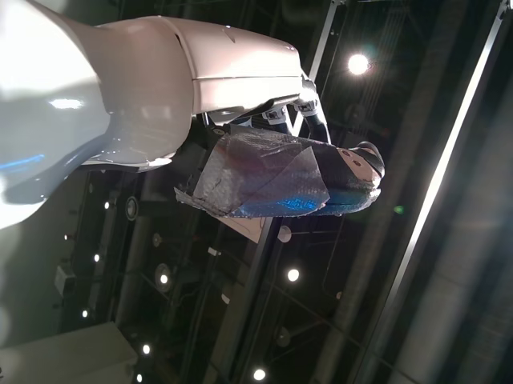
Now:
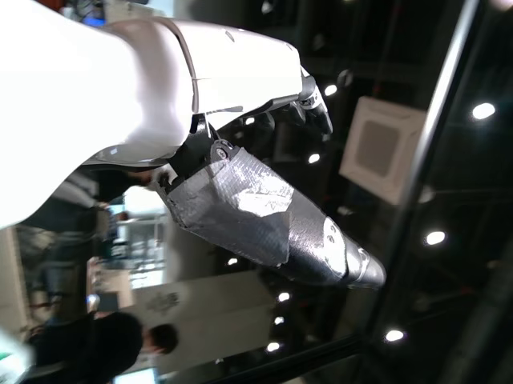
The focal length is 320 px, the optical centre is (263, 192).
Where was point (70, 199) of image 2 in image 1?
out of view
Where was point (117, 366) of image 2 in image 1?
out of view
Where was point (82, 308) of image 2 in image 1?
out of view
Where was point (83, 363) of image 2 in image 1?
out of view
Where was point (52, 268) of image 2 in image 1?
out of view
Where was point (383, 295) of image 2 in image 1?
[245, 336]
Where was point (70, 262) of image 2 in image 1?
out of view
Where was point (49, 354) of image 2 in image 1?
out of view
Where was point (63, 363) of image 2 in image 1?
out of view
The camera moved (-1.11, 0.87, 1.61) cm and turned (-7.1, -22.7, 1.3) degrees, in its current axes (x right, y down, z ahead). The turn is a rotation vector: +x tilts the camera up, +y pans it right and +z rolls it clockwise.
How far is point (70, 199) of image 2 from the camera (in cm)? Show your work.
Match in image 1: out of view, so can't triangulate
Depth ≈ 128.5 cm
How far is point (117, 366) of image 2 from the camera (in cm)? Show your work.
Match in image 1: out of view, so can't triangulate
Depth ≈ 196.0 cm
